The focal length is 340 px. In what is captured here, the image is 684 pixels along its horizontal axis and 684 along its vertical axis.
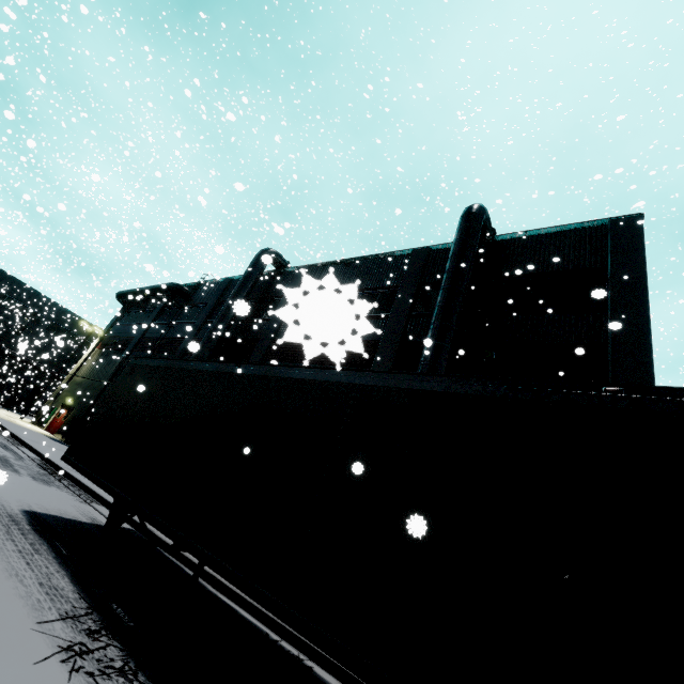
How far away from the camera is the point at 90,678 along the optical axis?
3.44m

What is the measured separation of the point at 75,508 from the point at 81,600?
611cm

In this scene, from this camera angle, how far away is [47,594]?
15.2 ft

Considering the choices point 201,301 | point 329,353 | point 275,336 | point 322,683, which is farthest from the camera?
point 201,301

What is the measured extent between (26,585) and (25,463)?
37.5 feet

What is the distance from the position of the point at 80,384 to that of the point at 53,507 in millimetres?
25952

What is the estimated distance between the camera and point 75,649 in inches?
148

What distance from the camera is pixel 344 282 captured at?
19266 mm

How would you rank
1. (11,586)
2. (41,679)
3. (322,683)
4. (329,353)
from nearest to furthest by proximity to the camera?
(329,353)
(41,679)
(11,586)
(322,683)

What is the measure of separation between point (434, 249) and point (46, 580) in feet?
56.1

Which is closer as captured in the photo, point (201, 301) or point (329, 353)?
point (329, 353)

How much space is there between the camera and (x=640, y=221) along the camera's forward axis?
412 inches

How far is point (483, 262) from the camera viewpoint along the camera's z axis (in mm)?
15070

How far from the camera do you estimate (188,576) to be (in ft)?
24.4

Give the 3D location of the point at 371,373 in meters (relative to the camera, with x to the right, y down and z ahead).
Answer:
(0.40, 0.43, 4.64)

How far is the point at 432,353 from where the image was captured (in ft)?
37.3

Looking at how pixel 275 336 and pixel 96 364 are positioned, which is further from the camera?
pixel 96 364

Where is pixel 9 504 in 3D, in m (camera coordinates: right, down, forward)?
(-7.41, 3.63, 7.61)

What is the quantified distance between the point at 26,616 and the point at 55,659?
3.03 ft

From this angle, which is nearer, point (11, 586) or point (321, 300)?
point (321, 300)

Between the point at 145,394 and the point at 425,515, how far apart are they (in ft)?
22.5

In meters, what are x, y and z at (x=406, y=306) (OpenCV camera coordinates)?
(2.94, -1.63, 15.56)

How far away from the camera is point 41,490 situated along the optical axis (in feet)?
32.9
